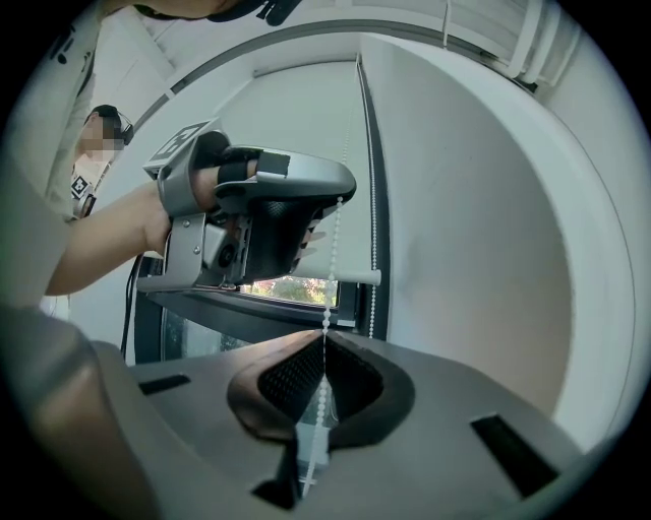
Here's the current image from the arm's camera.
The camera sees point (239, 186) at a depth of 9.5cm.
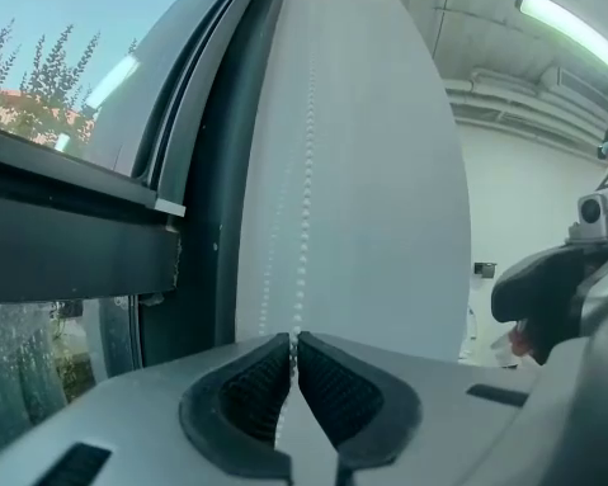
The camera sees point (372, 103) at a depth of 18.6cm.
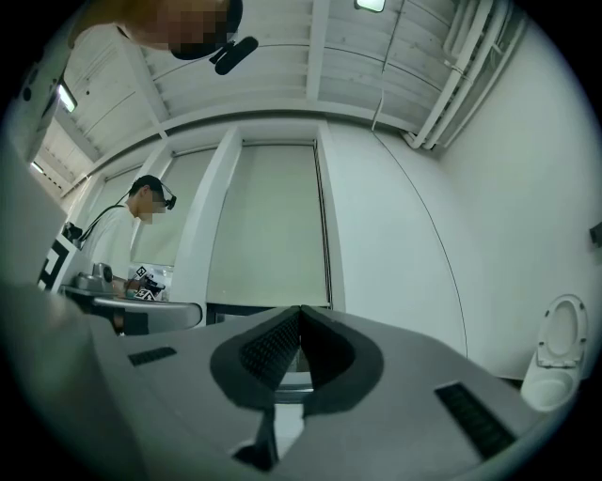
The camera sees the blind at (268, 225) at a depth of 91.6cm.
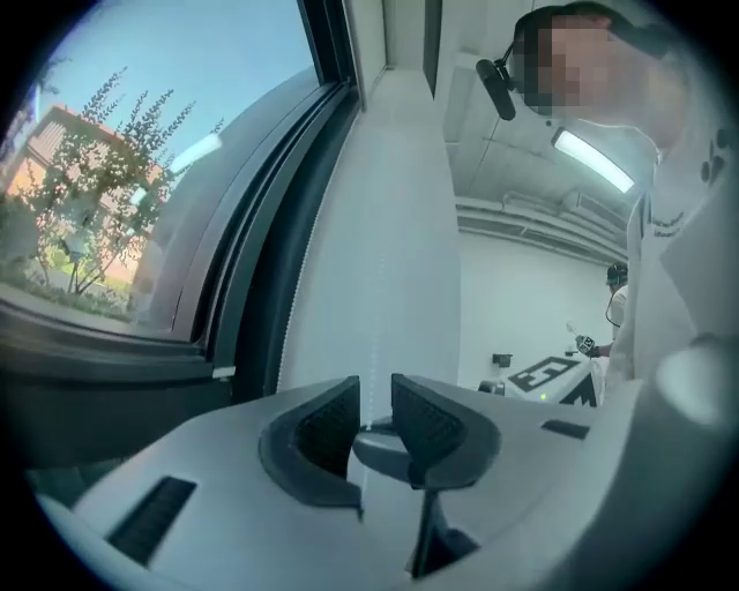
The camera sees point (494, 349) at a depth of 154.4cm.
